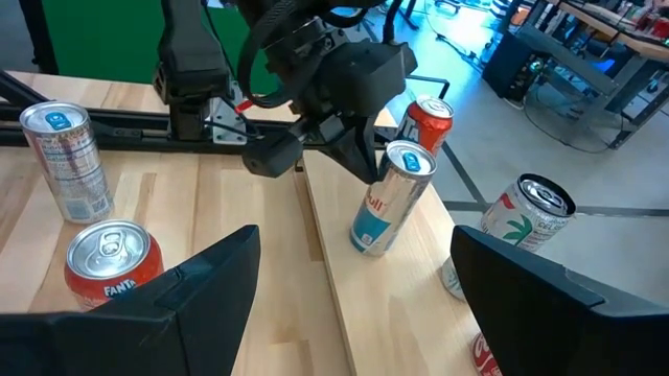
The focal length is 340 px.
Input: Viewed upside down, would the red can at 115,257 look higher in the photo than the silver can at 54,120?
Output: yes
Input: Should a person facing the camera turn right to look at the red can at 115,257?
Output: yes
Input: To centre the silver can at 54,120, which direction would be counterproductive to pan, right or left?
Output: right
